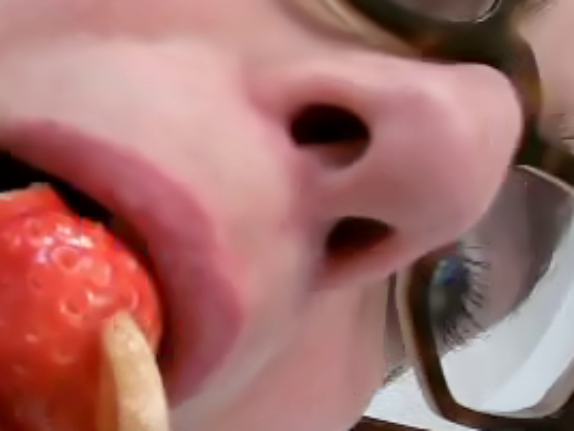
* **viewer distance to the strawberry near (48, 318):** 17.5 centimeters
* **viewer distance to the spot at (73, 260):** 17.8 centimeters
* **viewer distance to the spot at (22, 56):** 19.3 centimeters
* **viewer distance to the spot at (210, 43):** 19.9 centimeters
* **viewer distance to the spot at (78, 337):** 17.5 centimeters
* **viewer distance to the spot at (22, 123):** 18.8 centimeters
